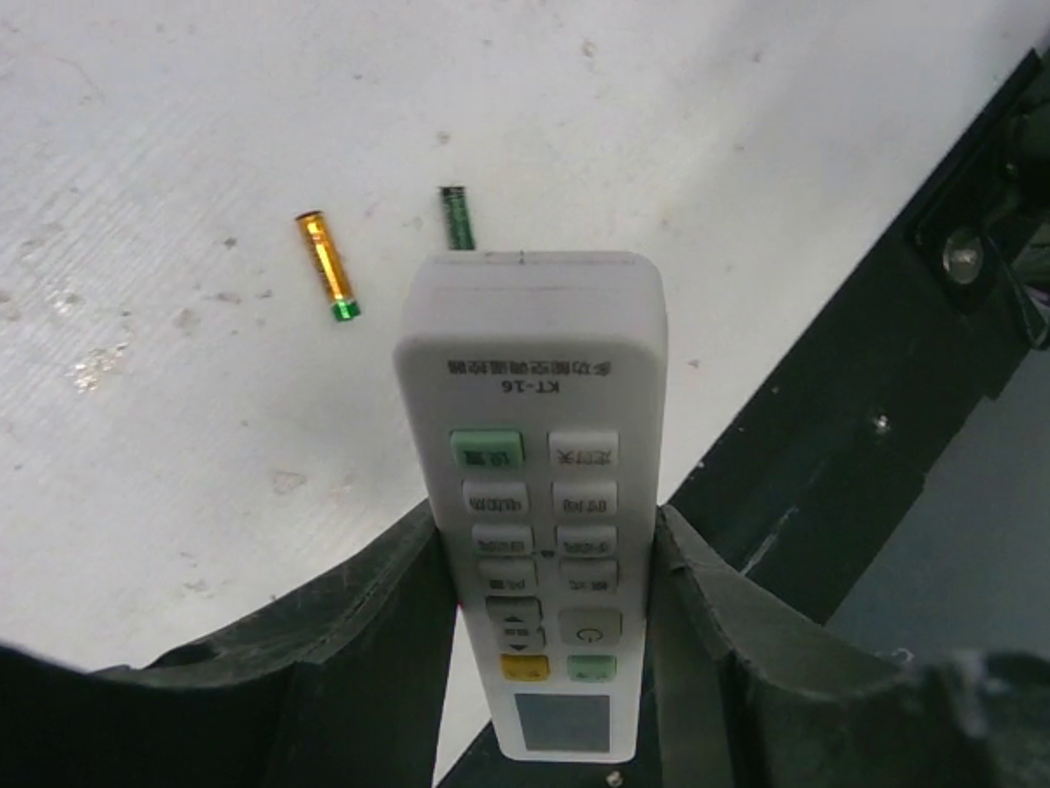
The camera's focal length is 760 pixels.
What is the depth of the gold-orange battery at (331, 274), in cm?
28.7
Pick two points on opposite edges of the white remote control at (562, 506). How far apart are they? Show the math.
True size ≈ 3.4 cm
Opposite edges: (429, 503), (655, 509)
Size in the image = √((655 - 429)² + (509 - 503)²) = 226 px
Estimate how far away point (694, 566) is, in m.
0.106
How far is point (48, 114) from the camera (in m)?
0.257
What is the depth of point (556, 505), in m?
0.112
